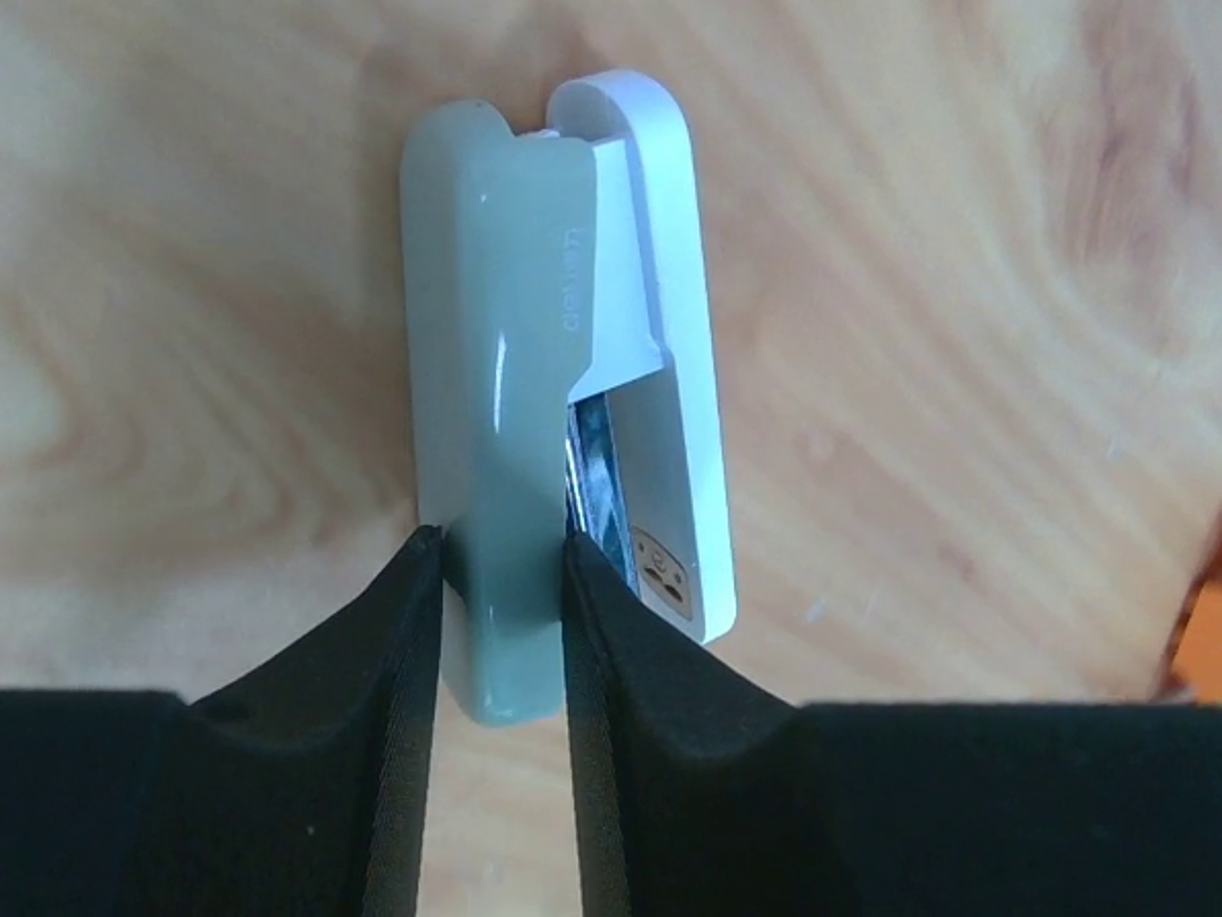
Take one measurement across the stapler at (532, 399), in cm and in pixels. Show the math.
True size ≈ 4.8 cm
Opposite edges: (413, 411), (715, 382)
Size in pixels = √((715 - 413)² + (411 - 382)²) = 303 px
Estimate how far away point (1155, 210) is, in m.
0.24
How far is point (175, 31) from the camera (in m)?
0.12
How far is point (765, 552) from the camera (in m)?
0.21
